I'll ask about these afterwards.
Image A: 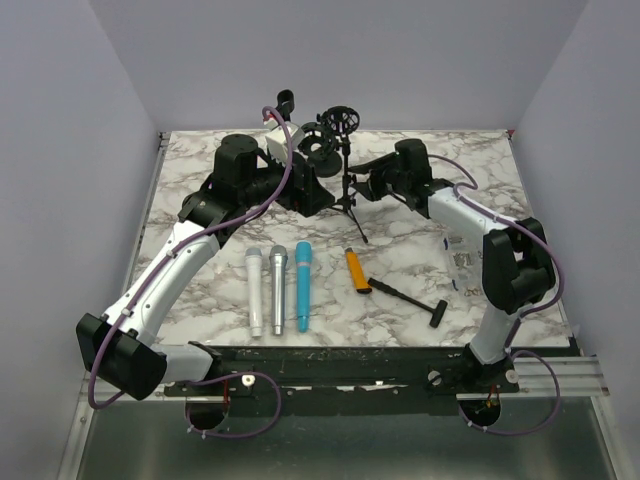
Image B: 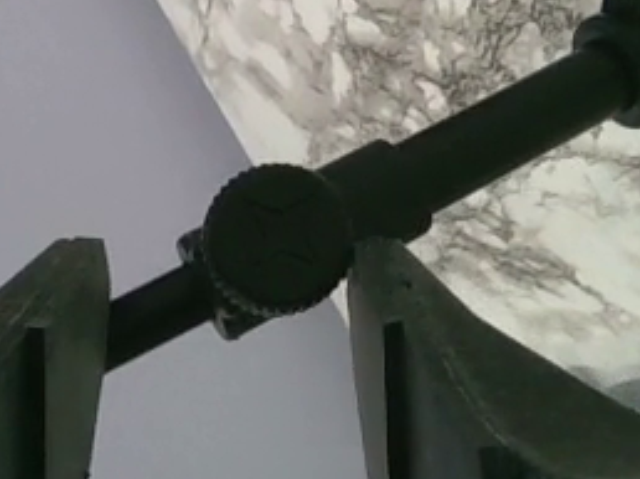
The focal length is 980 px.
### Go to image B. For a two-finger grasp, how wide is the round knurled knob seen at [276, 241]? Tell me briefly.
Somewhere near 2.2 centimeters.

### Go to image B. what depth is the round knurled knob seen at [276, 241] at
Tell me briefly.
The camera is 14.2 centimeters from the round knurled knob seen at [276, 241].

